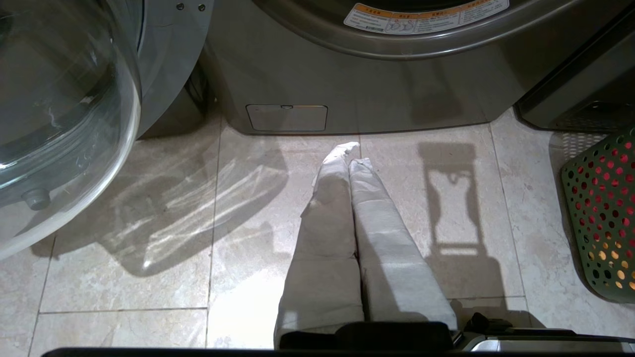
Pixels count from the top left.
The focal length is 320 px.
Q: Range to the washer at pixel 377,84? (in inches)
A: I'd say 22.9 inches.
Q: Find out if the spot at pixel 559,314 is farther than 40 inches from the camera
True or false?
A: False
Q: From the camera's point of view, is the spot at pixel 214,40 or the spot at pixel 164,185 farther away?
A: the spot at pixel 164,185
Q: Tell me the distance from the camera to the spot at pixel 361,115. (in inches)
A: It's about 26.9 inches away.
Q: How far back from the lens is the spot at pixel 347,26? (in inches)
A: Its depth is about 19.2 inches.
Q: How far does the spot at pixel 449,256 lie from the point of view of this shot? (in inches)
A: I'd estimate 27.5 inches.
